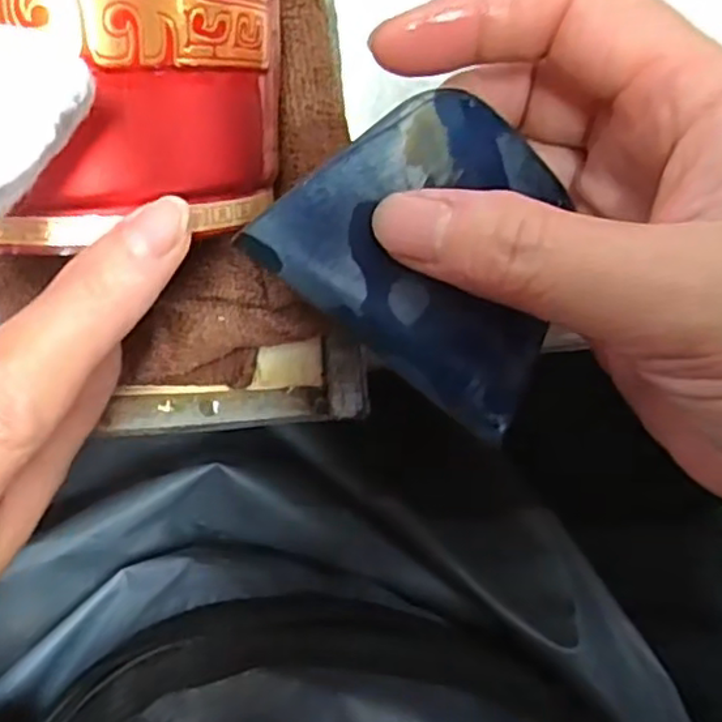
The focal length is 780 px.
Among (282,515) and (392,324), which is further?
(282,515)

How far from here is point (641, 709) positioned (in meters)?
0.297

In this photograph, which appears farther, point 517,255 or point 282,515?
point 282,515

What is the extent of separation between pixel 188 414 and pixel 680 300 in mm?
139

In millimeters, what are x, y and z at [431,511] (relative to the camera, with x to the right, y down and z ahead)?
(28, 61, 321)

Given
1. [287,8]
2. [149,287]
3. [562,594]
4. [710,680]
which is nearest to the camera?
[149,287]

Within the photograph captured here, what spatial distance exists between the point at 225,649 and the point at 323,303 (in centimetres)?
15.1

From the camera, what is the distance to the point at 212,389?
0.226 metres

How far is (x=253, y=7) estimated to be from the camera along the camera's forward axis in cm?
14.8

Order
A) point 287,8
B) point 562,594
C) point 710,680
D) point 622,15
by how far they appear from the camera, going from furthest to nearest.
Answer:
point 710,680, point 562,594, point 287,8, point 622,15

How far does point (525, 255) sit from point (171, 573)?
0.214 m

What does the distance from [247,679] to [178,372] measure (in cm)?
11.0

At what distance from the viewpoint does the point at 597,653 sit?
29.8 cm

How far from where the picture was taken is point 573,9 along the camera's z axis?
0.536 feet

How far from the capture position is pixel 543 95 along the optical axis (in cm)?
19.1

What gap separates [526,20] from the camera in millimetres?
167

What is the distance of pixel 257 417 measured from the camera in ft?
0.745

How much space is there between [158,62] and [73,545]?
23.1 centimetres

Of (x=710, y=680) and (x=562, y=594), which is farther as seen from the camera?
(x=710, y=680)

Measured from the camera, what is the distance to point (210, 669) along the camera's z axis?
25.8cm

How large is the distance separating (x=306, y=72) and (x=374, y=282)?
6.3 cm

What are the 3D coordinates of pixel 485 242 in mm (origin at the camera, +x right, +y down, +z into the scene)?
(24, -23, 153)

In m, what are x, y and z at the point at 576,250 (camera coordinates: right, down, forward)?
(0.039, -0.020, 0.147)
